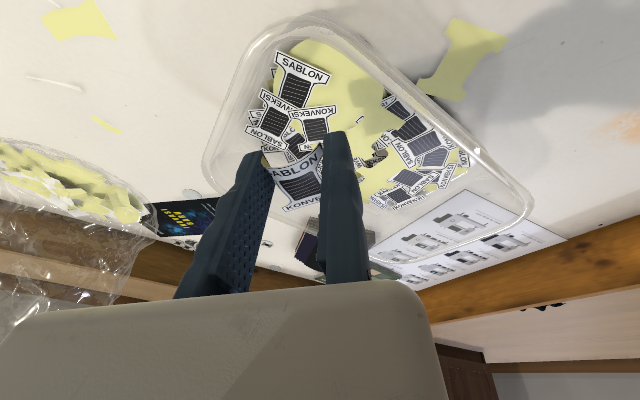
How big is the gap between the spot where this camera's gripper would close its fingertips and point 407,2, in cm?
11.8

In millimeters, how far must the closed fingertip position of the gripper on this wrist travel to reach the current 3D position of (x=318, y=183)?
21

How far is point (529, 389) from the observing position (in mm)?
1799

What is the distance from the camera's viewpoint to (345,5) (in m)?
0.164

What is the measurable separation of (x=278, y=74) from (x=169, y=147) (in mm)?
170

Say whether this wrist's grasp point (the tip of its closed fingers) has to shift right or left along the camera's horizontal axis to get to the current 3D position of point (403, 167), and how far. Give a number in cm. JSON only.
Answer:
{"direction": "right", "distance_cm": 8.4}

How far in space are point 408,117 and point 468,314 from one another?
415 millimetres

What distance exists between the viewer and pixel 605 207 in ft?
0.972

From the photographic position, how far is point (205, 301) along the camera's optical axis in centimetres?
6.4

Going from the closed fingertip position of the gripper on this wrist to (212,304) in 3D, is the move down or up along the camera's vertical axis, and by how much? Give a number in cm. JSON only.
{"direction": "down", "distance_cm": 5.4}

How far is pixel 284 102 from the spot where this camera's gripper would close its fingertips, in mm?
102

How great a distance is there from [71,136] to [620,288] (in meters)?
0.677

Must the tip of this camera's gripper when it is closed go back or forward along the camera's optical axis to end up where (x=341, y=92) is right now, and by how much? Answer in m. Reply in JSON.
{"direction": "forward", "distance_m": 0.067}

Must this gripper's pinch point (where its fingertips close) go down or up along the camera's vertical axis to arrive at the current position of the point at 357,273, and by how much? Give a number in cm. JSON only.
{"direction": "down", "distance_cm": 4.7}

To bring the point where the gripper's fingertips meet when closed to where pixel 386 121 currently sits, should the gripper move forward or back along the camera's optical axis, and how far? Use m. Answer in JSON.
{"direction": "forward", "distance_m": 0.085}

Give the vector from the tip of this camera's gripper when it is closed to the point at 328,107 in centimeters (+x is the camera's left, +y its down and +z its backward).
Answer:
(-0.3, -5.3, -7.7)

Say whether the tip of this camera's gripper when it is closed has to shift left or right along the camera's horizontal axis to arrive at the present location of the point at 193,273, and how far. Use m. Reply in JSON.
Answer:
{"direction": "left", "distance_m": 0.048}

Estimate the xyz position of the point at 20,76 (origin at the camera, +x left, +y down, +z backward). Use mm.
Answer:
(278, -115, -226)

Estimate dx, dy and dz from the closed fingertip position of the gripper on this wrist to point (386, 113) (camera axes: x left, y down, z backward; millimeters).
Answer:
(-54, -49, -80)

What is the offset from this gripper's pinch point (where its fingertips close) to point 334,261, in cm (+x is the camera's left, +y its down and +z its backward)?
(0.0, 4.5, 6.3)
